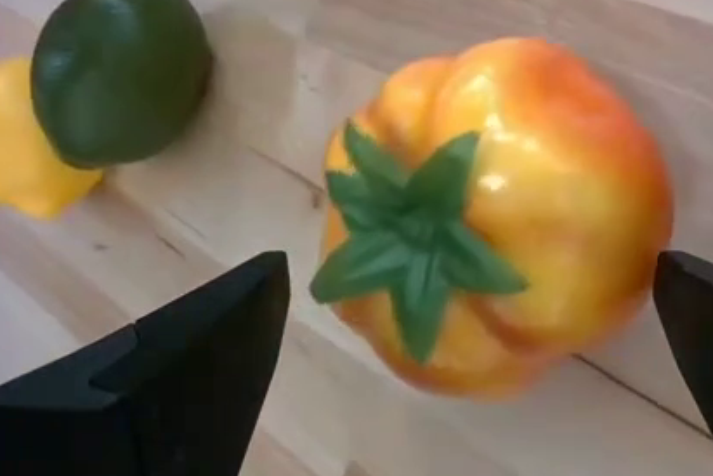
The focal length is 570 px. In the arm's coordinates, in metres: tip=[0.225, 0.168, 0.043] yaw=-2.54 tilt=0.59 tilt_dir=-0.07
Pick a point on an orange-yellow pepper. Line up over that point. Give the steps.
Orange-yellow pepper: pixel (486, 207)
Going straight down, the gripper lands at: (487, 281)
Error right in the image ≈ 0.002 m
Error up in the image ≈ 0.016 m
Image right, in the arm's axes = (cos(yaw), sin(yaw)) = (cos(-2.54), sin(-2.54)) = (-0.824, -0.566)
Image up, in the arm's axes = (-sin(yaw), cos(yaw)) = (0.566, -0.824)
Move = error right * image right + error up * image up = 0.002 * (-0.824, -0.566) + 0.016 * (0.566, -0.824) = (0.007, -0.014) m
Target = tip + move = (0.225, 0.168) + (0.007, -0.014) = (0.232, 0.154) m
Length of the move = sqrt(0.007^2 + (-0.014)^2) = 0.016 m
Lined up already (within 0.02 m)? 0.016 < 0.02, so yes
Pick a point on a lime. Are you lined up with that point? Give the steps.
Lime: pixel (120, 65)
Going straight down, the gripper lands at: (487, 281)
Error right in the image ≈ -0.133 m
Error up in the image ≈ 0.057 m
Image right, in the arm's axes = (cos(yaw), sin(yaw)) = (cos(-2.54), sin(-2.54)) = (-0.824, -0.566)
Image up, in the arm's axes = (-sin(yaw), cos(yaw)) = (0.566, -0.824)
Move = error right * image right + error up * image up = -0.133 * (-0.824, -0.566) + 0.057 * (0.566, -0.824) = (0.142, 0.028) m
Target = tip + move = (0.225, 0.168) + (0.142, 0.028) = (0.367, 0.196) m
Length of the move = sqrt(0.142^2 + 0.028^2) = 0.145 m
Lined up (within 0.02 m)? 0.145 >= 0.02, so no
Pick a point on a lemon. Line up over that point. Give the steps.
Lemon: pixel (13, 138)
Going straight down, the gripper lands at: (487, 281)
Error right in the image ≈ -0.209 m
Error up in the image ≈ 0.037 m
Image right, in the arm's axes = (cos(yaw), sin(yaw)) = (cos(-2.54), sin(-2.54)) = (-0.824, -0.566)
Image up, in the arm's axes = (-sin(yaw), cos(yaw)) = (0.566, -0.824)
Move = error right * image right + error up * image up = -0.209 * (-0.824, -0.566) + 0.037 * (0.566, -0.824) = (0.193, 0.088) m
Target = tip + move = (0.225, 0.168) + (0.193, 0.088) = (0.418, 0.256) m
Length of the move = sqrt(0.193^2 + 0.088^2) = 0.212 m
Lined up already (within 0.02 m)? 0.212 >= 0.02, so no
